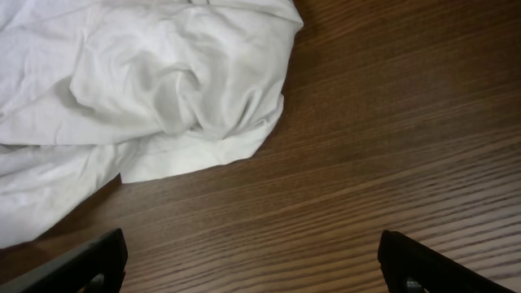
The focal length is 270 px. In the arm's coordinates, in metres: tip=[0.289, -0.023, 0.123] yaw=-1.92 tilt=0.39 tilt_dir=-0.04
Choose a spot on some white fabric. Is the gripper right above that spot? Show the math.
White fabric: at (142, 80)
Going straight down, the gripper lands at: (278, 176)
Gap right in the picture ≈ -0.113 m
Gap up in the picture ≈ 0.081 m
Picture right, in the arm's axes = (cos(yaw), sin(yaw)) = (cos(-1.92), sin(-1.92)) = (-0.342, -0.940)
Picture up, in the arm's axes = (-sin(yaw), cos(yaw)) = (0.940, -0.342)
Move = gap right × picture right + gap up × picture up = -0.113 × (-0.342, -0.940) + 0.081 × (0.940, -0.342) = (0.115, 0.079) m
Target = tip + move = (0.289, -0.023) + (0.115, 0.079) = (0.404, 0.056) m
Length of the move = √(0.115² + 0.079²) = 0.140 m
Lined up (within 0.02 m)? 0.140 ≥ 0.02, so no
